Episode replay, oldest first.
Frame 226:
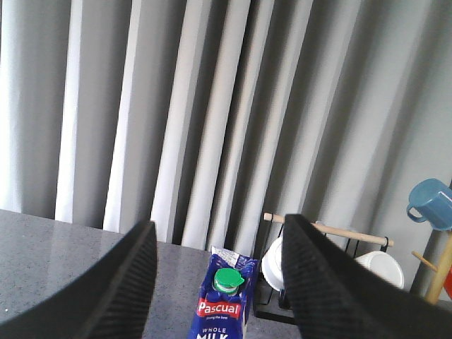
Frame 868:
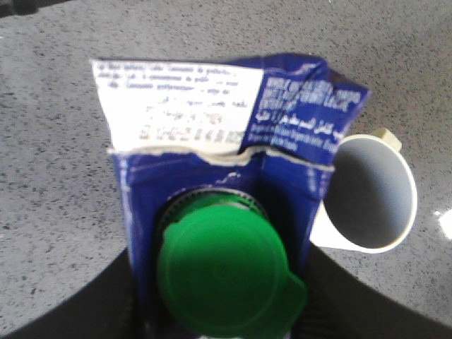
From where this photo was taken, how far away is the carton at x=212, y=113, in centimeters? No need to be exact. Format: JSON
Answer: {"answer_cm": 8}
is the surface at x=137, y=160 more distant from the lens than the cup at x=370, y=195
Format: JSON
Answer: {"answer": false}
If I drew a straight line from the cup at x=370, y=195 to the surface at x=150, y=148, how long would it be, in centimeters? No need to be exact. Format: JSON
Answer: {"answer_cm": 25}
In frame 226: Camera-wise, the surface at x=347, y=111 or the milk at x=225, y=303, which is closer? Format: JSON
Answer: {"answer": "milk at x=225, y=303"}
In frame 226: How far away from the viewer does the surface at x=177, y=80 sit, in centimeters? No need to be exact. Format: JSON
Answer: {"answer_cm": 74}
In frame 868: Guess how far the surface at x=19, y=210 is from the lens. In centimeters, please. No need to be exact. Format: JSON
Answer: {"answer_cm": 27}
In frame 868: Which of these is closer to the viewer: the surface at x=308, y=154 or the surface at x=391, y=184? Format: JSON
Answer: {"answer": "surface at x=308, y=154"}
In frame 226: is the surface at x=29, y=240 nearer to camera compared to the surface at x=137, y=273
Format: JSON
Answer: {"answer": false}
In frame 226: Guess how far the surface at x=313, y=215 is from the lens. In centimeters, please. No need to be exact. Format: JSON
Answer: {"answer_cm": 82}
